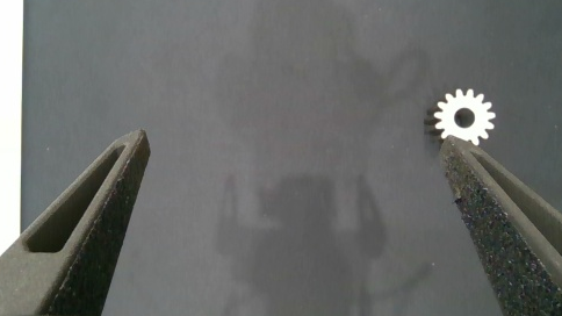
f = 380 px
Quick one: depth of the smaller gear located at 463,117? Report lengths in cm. 29.0 cm.
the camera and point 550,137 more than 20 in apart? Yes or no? No.
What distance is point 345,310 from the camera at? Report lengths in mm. 303 mm.
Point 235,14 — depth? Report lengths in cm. 31.7 cm.
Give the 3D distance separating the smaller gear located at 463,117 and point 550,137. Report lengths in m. 0.071 m.
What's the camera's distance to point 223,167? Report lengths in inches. 12.4 in.
